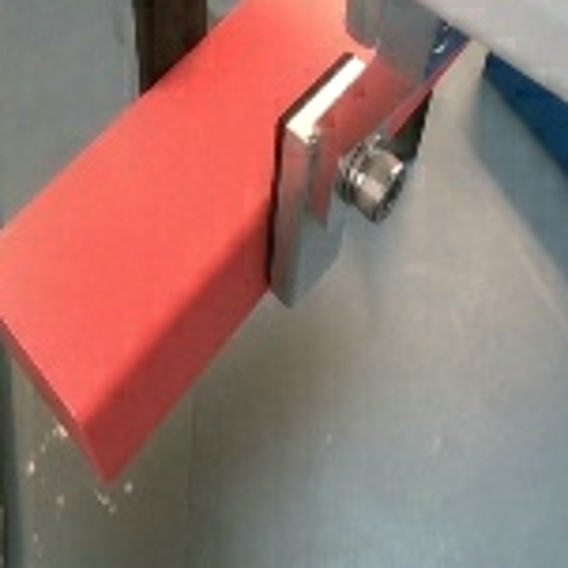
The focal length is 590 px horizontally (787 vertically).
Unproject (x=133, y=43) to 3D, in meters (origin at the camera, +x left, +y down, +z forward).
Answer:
(0.038, -0.045, 0.145)

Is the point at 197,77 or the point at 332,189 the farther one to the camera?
the point at 197,77

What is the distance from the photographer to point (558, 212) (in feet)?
1.032

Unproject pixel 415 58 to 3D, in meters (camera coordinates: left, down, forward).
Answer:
(-0.024, -0.031, 0.112)

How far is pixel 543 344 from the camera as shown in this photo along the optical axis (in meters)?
0.274

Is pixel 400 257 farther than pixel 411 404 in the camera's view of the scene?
Yes

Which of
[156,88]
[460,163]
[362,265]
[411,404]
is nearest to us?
[156,88]

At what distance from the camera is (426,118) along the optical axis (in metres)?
0.345

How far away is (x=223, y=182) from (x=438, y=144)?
225mm

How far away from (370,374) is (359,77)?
0.152 meters

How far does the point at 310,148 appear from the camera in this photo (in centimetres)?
11.7

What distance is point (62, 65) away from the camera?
1.152 feet

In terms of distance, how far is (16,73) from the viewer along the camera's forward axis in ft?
1.133

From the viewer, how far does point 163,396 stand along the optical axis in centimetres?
13.2

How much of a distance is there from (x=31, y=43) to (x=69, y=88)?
47 millimetres

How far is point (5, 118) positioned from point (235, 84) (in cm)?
23.3

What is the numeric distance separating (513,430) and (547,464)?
0.015 meters

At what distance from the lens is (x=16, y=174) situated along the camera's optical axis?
303 millimetres

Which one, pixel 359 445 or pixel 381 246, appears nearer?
pixel 359 445

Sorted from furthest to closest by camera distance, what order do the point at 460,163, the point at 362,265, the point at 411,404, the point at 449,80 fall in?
1. the point at 449,80
2. the point at 460,163
3. the point at 362,265
4. the point at 411,404

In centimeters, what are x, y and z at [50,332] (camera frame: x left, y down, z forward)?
(4.8, 0.7, 11.5)

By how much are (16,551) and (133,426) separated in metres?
0.118

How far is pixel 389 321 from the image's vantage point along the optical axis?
274 mm
